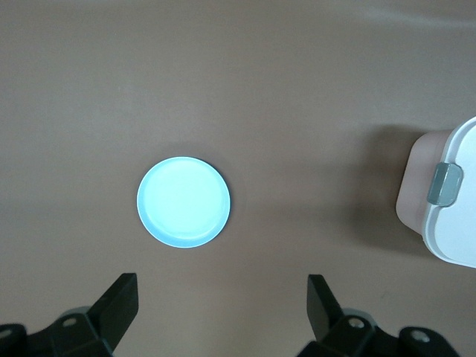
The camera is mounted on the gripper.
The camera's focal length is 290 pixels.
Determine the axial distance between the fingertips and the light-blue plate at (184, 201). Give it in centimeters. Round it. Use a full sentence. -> Along the tool axis, the light-blue plate at (184, 201) sits beyond the tool tip by 43 cm.
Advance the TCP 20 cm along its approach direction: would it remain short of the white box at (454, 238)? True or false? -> True
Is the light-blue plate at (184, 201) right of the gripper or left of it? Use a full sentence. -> With the gripper as reference, the light-blue plate at (184, 201) sits to the left.
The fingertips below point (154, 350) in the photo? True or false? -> False.
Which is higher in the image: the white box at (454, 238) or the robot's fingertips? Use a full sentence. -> In the image, the white box at (454, 238) appears higher than the robot's fingertips.
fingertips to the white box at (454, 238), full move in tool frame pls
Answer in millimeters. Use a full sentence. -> In the tool frame, the offset from the fingertips to the white box at (454, 238) is 342 mm to the right, 50 mm down and 277 mm forward.
